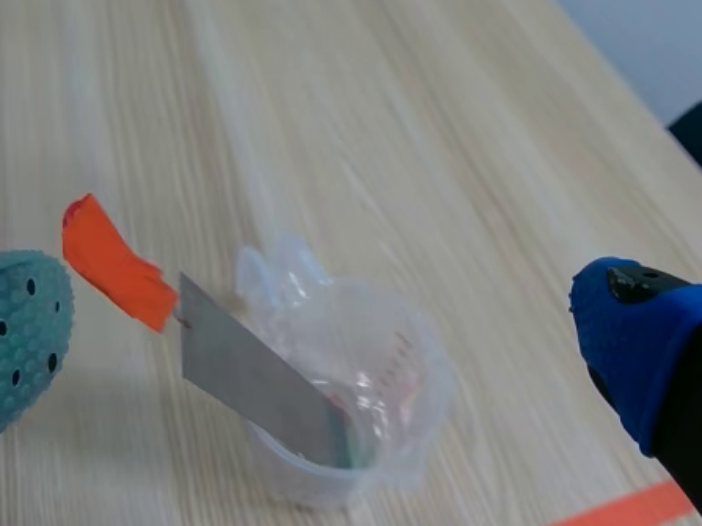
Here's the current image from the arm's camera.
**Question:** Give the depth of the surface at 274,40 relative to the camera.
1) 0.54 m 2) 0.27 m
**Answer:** 1) 0.54 m

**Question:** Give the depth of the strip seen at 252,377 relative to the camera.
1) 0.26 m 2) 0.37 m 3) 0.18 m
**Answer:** 1) 0.26 m

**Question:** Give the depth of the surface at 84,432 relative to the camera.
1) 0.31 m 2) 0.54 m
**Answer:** 1) 0.31 m

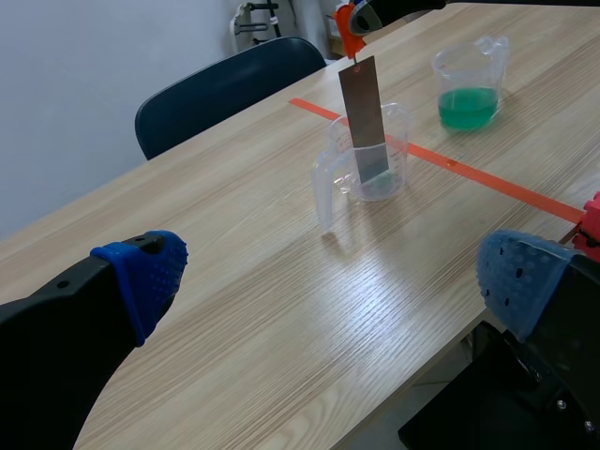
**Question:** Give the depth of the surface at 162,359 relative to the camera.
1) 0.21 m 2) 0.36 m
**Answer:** 2) 0.36 m

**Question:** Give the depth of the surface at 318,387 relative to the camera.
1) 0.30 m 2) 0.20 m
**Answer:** 1) 0.30 m

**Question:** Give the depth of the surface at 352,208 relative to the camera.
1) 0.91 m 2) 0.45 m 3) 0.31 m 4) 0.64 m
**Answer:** 2) 0.45 m

